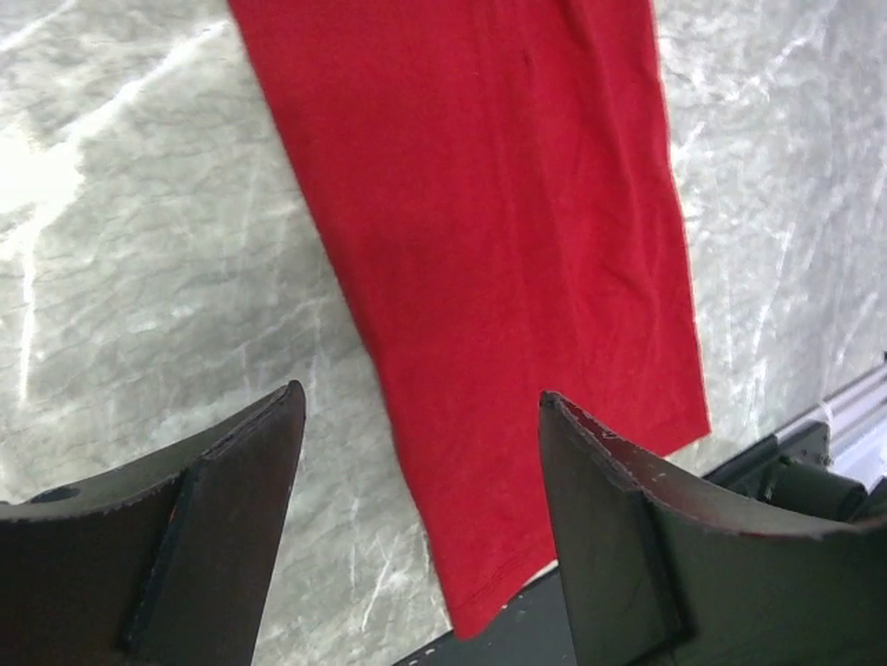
Input: From the tips of the fingers, how far forward along the approach axis is the red cloth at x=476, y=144 in cm?
Output: 15.5
Input: If I wanted my jaws lined up with the red cloth, how far would I slide sideways in cm? Count left as positive.
Output: -2.0
